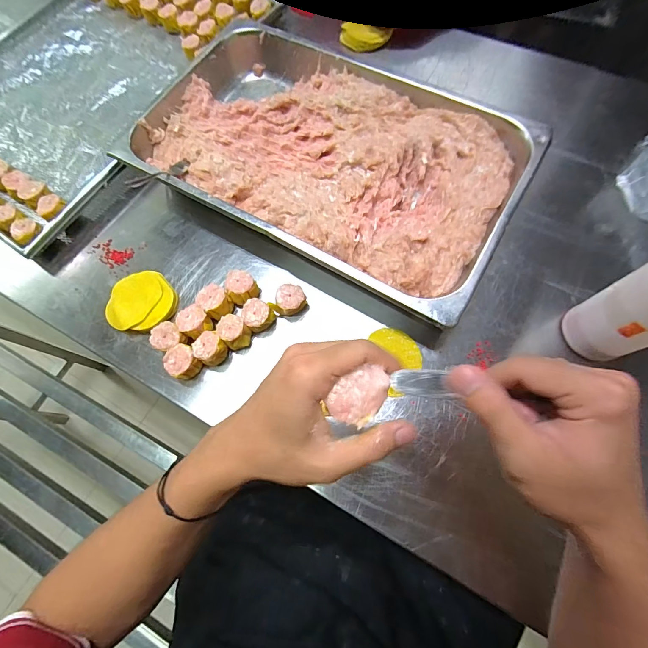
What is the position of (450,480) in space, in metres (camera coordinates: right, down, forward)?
(0.138, 0.171, 0.371)

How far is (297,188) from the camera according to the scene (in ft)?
1.520

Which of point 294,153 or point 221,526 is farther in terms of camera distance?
point 294,153

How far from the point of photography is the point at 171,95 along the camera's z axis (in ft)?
1.713

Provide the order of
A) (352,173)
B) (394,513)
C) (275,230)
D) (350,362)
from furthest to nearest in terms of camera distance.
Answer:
(352,173) → (275,230) → (394,513) → (350,362)

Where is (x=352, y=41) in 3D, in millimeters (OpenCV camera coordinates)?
(52, -509, 613)

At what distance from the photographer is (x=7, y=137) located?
1.905 ft

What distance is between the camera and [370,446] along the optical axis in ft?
0.703

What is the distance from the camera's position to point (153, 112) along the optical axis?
0.507 metres

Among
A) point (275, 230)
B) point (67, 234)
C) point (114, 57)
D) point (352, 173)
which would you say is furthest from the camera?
point (114, 57)

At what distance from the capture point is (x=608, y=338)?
35.9 centimetres

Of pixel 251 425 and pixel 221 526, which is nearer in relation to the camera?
pixel 251 425

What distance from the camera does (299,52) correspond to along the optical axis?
544mm

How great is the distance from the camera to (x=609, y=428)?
17.8 cm

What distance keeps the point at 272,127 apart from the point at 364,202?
203 mm

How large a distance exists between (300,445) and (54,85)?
810 mm

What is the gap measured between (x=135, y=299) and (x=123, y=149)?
8.47 inches

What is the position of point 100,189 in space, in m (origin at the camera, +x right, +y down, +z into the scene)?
(-0.342, -0.205, 0.519)

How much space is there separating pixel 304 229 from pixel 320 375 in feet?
0.905

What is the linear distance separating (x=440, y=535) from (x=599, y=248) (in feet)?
1.404

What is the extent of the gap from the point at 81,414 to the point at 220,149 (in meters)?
0.540

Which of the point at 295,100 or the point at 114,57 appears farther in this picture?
the point at 114,57

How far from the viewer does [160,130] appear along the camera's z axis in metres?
0.516
